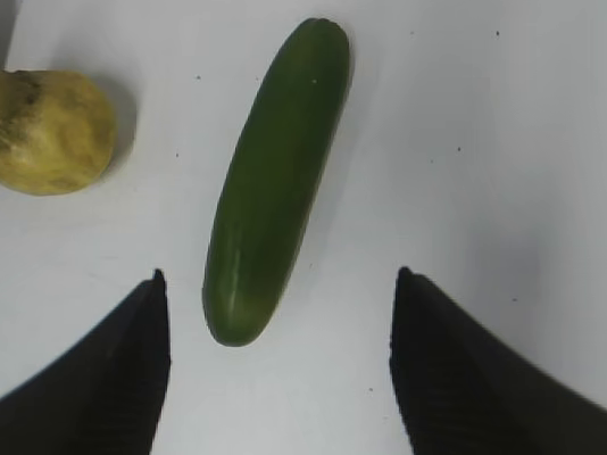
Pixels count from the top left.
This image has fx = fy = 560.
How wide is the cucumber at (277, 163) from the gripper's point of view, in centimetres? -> 4.8 cm
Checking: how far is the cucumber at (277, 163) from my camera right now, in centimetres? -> 28.1 cm
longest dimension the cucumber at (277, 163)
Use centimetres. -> 18.1 cm
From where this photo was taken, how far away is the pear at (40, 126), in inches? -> 11.0 in
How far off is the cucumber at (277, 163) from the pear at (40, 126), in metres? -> 0.119 m
